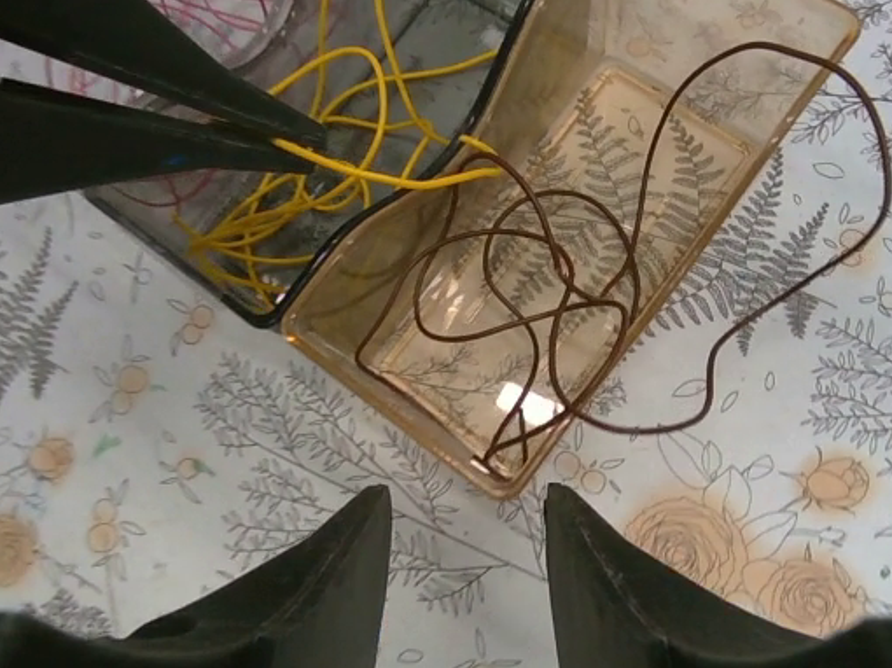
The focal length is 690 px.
(1) Pushing the amber bin at <595, 56> rightward: does that bring it nearer the image centre?
Solution: no
(2) Assuming grippers parked at each side edge of the image and the closer one picks things up, will the left gripper pick up the amber bin at <595, 56>?
Solution: no
